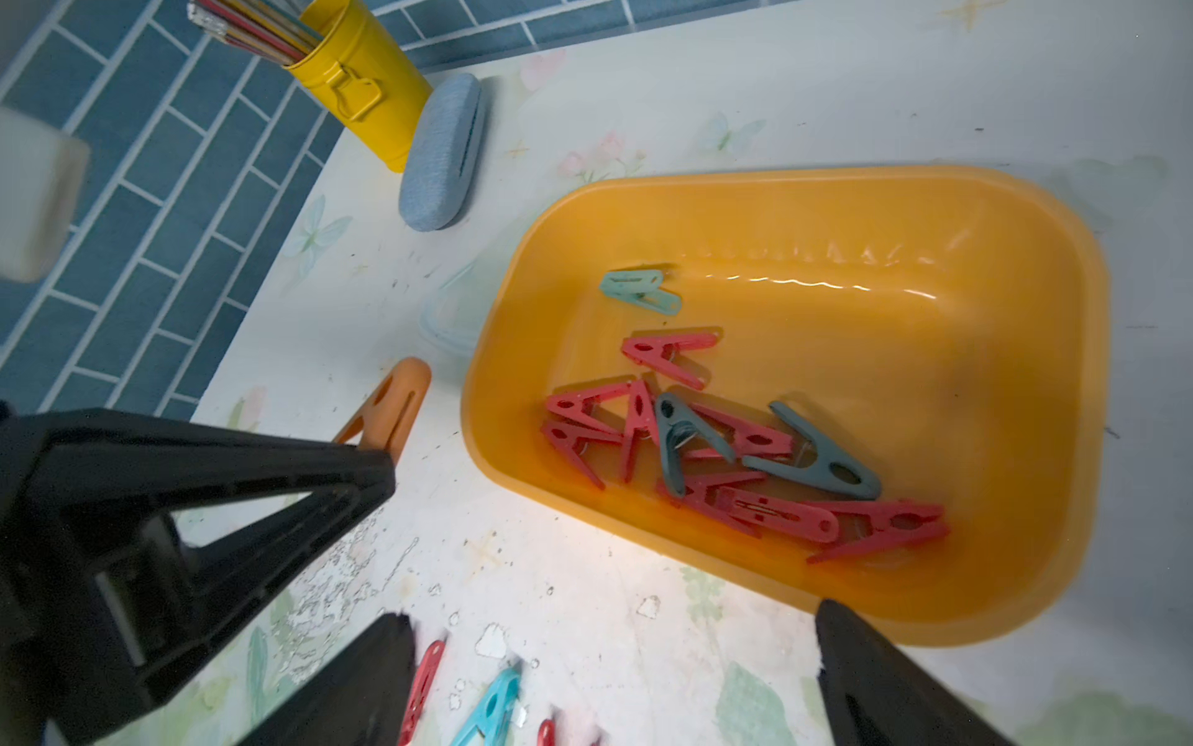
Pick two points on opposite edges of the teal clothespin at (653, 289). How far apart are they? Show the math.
True size ≈ 5.2 cm
Opposite edges: (605, 275), (680, 298)
Apparent size = √((680 - 605)² + (298 - 275)²) = 78 px
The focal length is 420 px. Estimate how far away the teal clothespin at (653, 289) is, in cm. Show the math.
Depth = focal length · true size / apparent size = 420 · 5.2 / 78 = 28.0 cm
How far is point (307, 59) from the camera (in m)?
0.356
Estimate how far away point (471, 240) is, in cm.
37.8
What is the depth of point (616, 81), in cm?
37.0
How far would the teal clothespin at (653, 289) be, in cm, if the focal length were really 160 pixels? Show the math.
Depth = focal length · true size / apparent size = 160 · 5.2 / 78 = 10.7 cm
